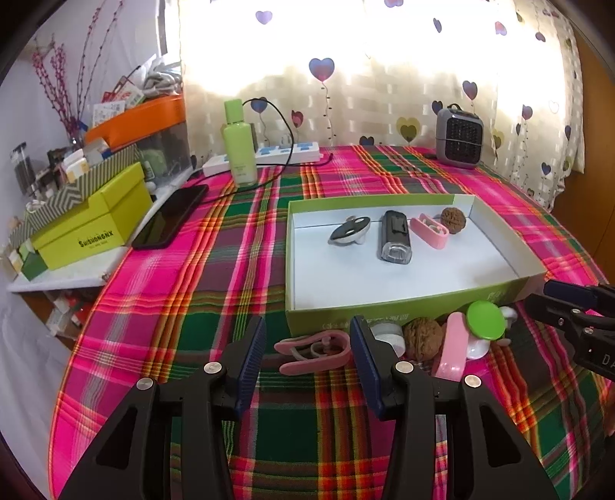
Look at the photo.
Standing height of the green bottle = 14 cm
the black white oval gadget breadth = 3 cm
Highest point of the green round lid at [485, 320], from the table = 3 cm
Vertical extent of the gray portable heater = 12 cm
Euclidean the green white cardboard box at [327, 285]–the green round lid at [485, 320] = 13 cm
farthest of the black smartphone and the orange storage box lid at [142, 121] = the orange storage box lid
